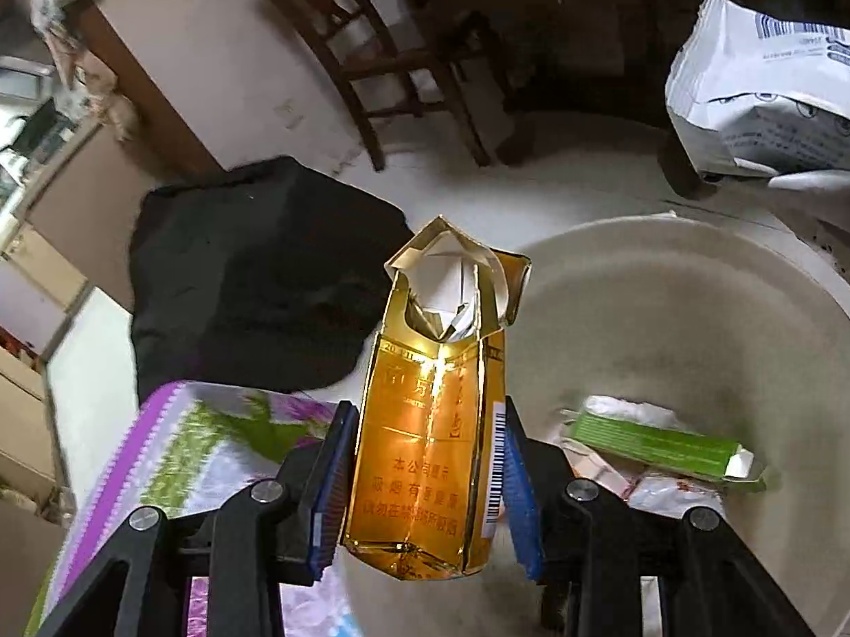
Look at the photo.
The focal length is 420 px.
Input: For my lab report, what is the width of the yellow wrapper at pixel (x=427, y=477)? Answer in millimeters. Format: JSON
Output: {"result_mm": 37}
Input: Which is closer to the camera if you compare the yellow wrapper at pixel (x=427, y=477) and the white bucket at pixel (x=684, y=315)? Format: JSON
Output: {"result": "yellow wrapper"}
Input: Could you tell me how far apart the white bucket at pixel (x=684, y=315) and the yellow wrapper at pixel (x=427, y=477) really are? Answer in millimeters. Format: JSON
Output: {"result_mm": 184}
